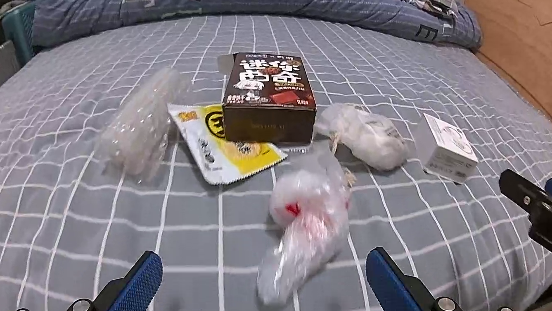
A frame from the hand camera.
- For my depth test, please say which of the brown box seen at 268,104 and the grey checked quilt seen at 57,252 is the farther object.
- In terms of distance to the camera, between the brown box seen at 268,104 and the grey checked quilt seen at 57,252 the larger belongs to the brown box.
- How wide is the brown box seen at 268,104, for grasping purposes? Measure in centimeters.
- The real-world width of the brown box seen at 268,104 is close to 9.0 centimeters.
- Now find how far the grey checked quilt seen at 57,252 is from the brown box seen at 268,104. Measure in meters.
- Straight-line distance, the brown box seen at 268,104 to the grey checked quilt seen at 57,252: 0.231 meters.
